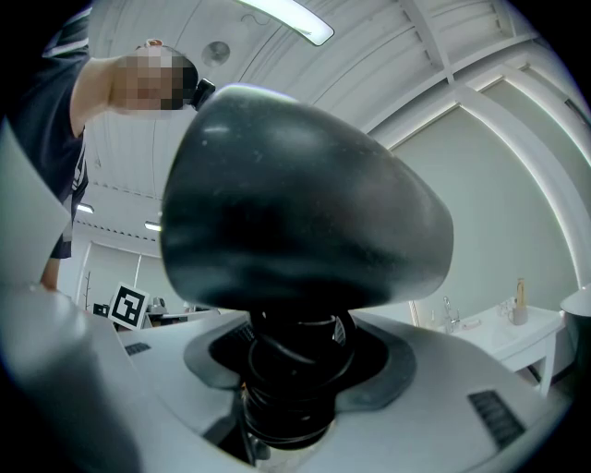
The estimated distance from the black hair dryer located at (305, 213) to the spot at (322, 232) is 0.010 m.
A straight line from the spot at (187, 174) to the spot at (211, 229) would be 0.025 m long.
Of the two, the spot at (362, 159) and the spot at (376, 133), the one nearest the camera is the spot at (362, 159).
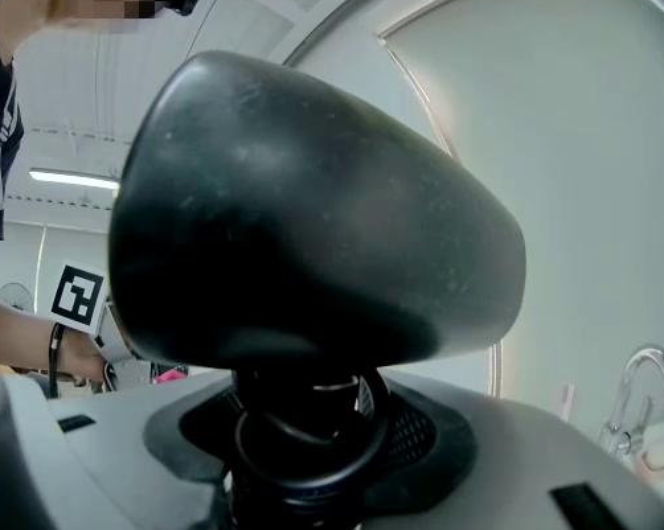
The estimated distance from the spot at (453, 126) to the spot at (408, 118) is 0.204 m.
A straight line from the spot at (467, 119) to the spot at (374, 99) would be 0.338 m long.
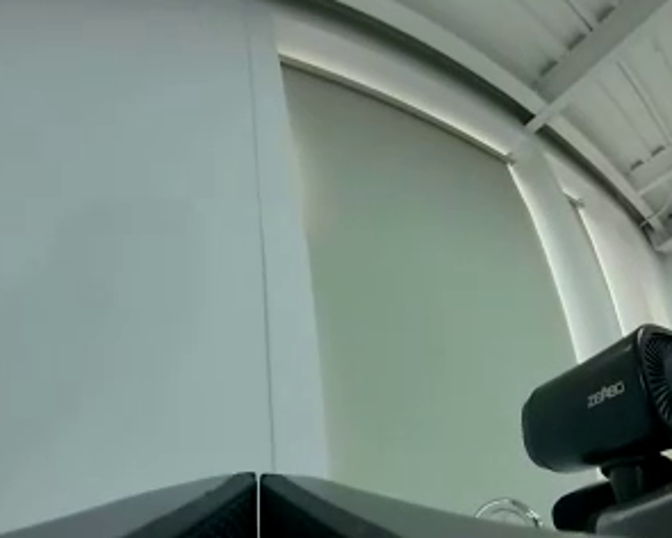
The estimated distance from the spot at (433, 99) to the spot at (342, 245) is 1.169 m.
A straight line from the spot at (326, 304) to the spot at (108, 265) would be 0.550 m long.
